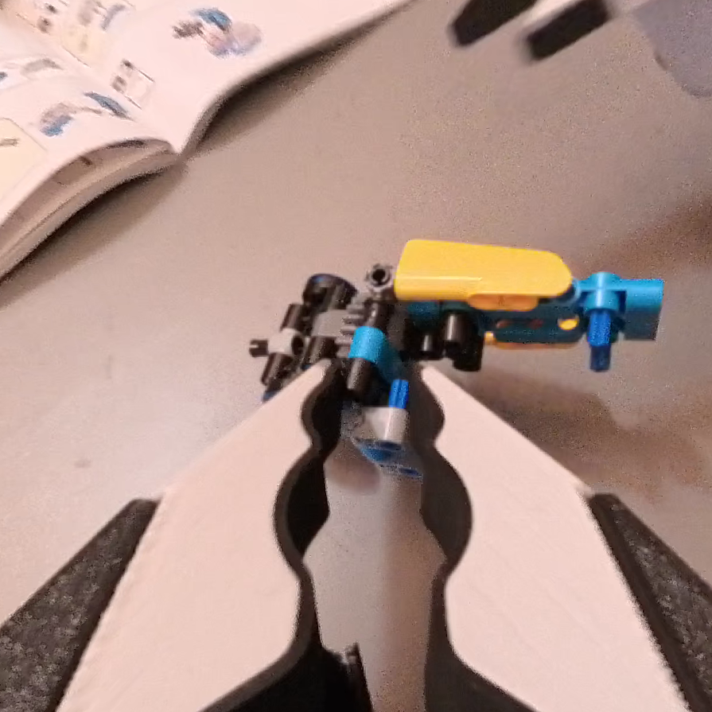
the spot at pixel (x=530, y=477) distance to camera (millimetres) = 96
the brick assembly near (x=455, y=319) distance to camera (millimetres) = 150
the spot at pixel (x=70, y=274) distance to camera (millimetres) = 229
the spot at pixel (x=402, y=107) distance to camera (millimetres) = 258
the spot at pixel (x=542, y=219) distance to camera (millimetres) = 224
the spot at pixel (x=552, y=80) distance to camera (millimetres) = 259
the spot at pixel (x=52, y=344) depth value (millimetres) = 214
